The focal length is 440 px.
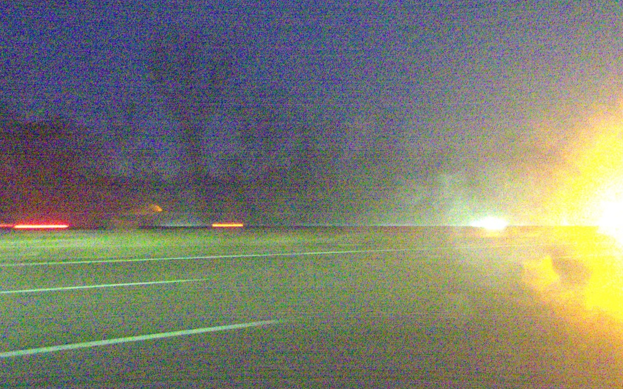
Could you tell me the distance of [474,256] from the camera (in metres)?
13.4

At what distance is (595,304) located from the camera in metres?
6.89

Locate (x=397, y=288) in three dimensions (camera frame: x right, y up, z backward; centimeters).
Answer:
(159, -169, -802)

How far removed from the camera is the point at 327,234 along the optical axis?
1628cm

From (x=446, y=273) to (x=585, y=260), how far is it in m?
6.28

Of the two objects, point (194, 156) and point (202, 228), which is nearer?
point (202, 228)

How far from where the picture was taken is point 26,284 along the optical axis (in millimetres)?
7902

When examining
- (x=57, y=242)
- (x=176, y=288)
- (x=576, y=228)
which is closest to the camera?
(x=176, y=288)

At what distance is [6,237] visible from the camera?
11545 mm

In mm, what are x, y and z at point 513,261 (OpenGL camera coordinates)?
(5723, -1841, -12179)

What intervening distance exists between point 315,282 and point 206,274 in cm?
236

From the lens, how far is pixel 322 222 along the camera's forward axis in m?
19.5

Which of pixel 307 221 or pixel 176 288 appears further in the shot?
pixel 307 221

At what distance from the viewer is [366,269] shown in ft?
33.7

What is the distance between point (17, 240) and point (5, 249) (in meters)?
0.33

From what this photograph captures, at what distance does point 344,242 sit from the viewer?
16.4 meters

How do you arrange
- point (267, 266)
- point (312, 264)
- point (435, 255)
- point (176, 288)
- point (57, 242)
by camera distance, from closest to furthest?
point (176, 288) < point (267, 266) < point (312, 264) < point (57, 242) < point (435, 255)

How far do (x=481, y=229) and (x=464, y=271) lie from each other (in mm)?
11325

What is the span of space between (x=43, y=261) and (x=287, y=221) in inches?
380

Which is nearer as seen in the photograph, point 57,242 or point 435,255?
point 57,242

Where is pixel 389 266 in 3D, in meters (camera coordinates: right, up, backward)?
(1.92, -1.71, -10.69)

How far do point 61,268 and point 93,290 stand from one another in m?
2.81

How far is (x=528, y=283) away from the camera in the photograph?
8.81 m
